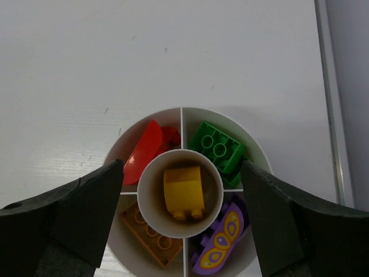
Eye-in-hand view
| Euclidean the purple brick at (x=219, y=245)–the orange-brown brick at (x=149, y=236) | 0.06 meters. |
| the yellow brick at (x=184, y=191) grip opening | 0.03 meters. |
| camera range to the white round divided cup at (x=254, y=149) | 0.20 meters. |
